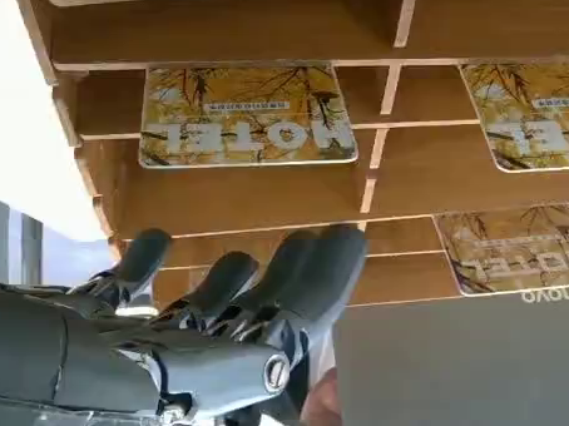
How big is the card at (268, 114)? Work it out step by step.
Actual size ≈ 5.2 cm
Endpoints: (142, 118), (346, 113)
Apparent size = √((346 − 142)² + (118 − 113)²) = 204 px
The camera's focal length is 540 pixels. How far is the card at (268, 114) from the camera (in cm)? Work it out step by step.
Depth = focal length × actual size / apparent size = 540 × 5.2 / 204 = 13.8 cm
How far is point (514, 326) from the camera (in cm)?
40.6
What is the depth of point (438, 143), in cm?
22.3
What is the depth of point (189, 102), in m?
0.142
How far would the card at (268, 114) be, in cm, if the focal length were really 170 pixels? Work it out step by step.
Depth = focal length × actual size / apparent size = 170 × 5.2 / 204 = 4.3 cm
